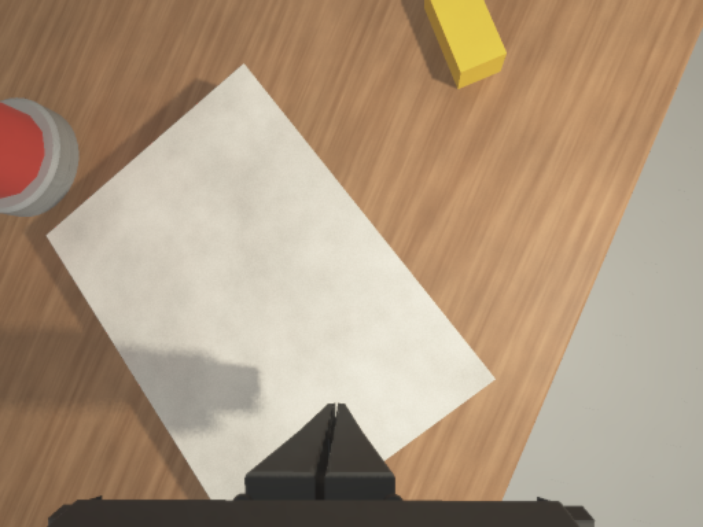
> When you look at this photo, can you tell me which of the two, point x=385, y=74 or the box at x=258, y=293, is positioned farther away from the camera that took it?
point x=385, y=74
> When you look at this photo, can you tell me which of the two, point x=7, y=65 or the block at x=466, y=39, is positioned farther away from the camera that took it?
point x=7, y=65
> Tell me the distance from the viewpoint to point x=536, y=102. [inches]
~10.6 inches
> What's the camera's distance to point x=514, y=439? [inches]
~10.0 inches
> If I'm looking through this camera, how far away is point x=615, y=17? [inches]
~10.4 inches
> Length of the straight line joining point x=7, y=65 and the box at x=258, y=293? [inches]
~12.4 inches
